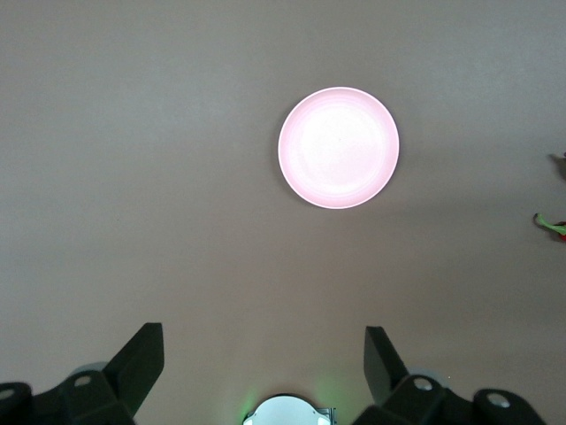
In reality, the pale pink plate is 7.8 inches wide.
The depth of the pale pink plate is 22.6 inches.
